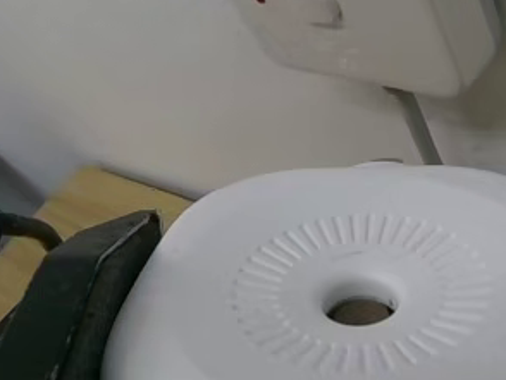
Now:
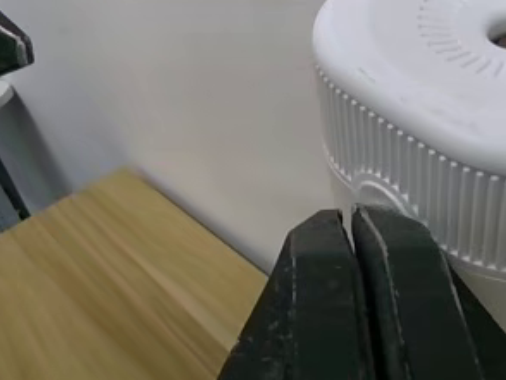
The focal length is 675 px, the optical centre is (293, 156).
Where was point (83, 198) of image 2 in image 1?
[55, 204]
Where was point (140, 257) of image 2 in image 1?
hidden
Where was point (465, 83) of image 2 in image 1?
moved
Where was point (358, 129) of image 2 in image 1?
moved
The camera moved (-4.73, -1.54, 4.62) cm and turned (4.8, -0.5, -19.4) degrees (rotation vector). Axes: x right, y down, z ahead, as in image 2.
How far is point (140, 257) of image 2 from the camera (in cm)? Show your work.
Match in image 1: hidden, so can't triangulate
Depth by eye ≈ 48.8 cm
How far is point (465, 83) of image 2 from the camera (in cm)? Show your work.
Match in image 1: it moved, so can't triangulate
Depth by eye ≈ 8.9 cm
